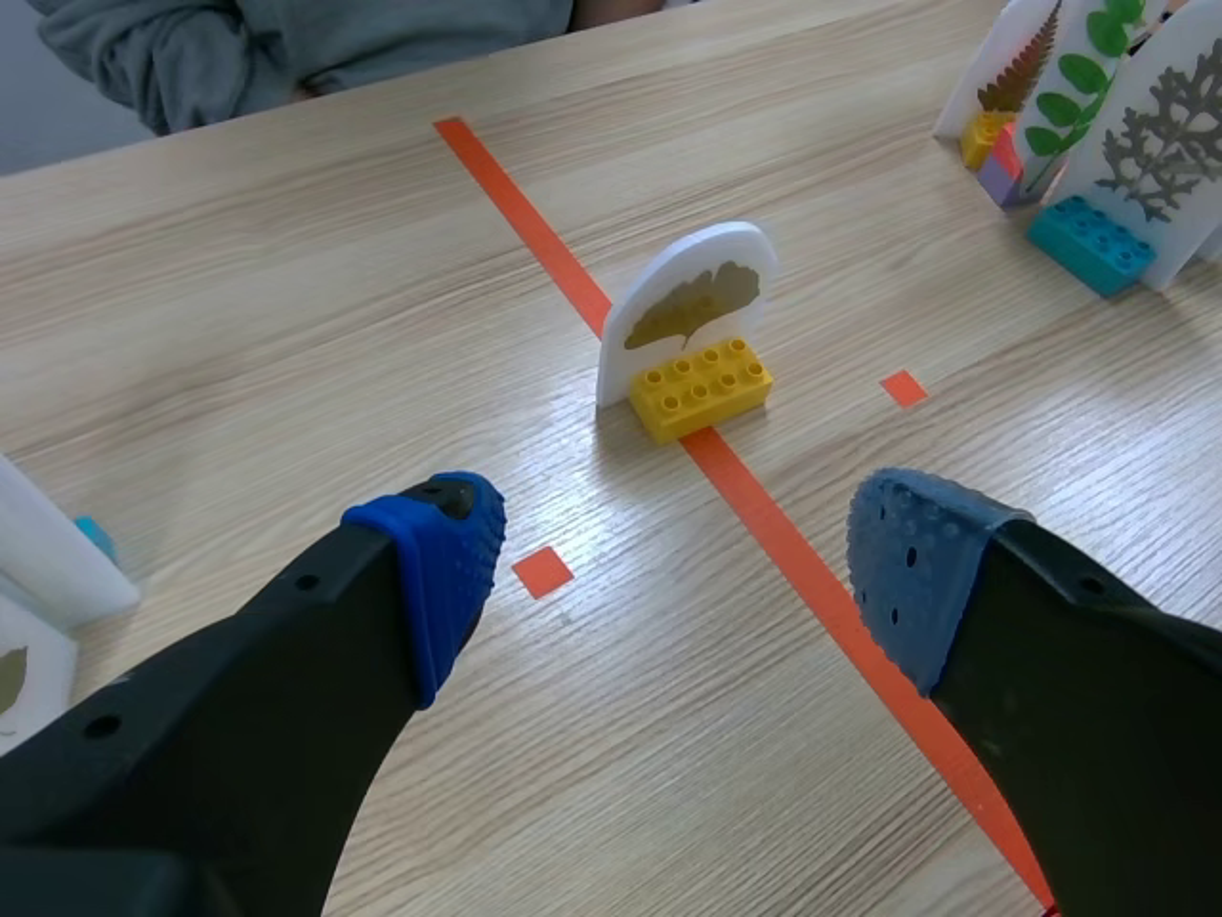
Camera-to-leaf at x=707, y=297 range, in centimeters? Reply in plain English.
About 34.0 cm from the camera.
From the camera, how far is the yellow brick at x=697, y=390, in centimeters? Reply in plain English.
36.5 cm from the camera.
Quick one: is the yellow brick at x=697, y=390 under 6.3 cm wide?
yes
